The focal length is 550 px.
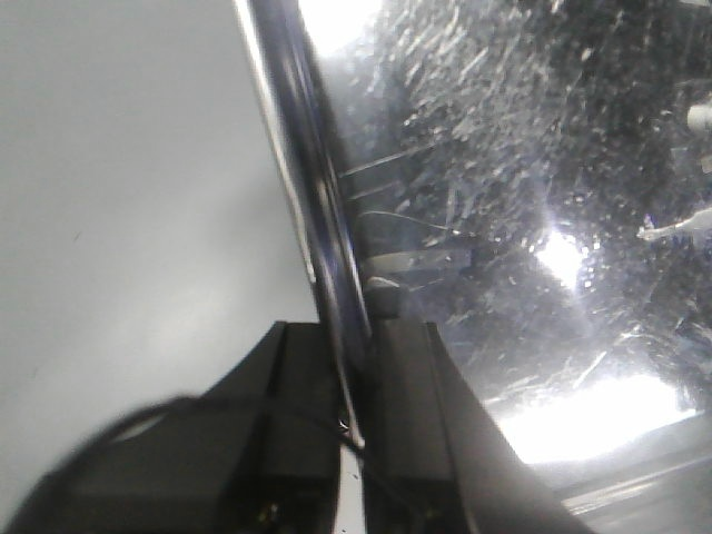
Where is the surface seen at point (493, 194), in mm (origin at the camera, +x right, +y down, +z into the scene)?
(40, -13, 145)

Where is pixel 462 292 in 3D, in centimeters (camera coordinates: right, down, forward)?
(3.3, 1.4, 15.3)

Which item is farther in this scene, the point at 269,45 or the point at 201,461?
the point at 269,45

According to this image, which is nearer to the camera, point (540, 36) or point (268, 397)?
point (268, 397)

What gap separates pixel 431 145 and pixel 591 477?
111 mm

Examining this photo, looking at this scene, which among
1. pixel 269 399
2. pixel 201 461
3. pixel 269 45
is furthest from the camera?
pixel 269 45

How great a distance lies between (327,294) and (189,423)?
0.051m

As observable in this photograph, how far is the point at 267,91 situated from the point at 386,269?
56 mm

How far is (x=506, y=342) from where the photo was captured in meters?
0.156

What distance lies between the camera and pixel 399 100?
138 millimetres

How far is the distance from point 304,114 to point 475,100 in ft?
0.142

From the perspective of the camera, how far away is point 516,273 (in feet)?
0.495

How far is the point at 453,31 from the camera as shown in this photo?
0.132 metres

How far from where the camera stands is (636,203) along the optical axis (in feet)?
0.476

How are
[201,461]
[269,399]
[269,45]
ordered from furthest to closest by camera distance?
[269,45], [269,399], [201,461]

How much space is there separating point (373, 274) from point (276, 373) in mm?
57

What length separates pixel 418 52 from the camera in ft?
0.440

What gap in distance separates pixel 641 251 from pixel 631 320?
0.020 meters

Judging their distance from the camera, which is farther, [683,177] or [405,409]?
[683,177]

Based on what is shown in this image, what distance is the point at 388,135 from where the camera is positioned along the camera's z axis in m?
0.140

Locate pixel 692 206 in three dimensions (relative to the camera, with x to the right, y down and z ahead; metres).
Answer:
(0.090, -0.009, 0.143)

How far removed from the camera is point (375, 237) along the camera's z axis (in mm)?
147

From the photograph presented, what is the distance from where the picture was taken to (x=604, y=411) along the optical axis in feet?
0.531
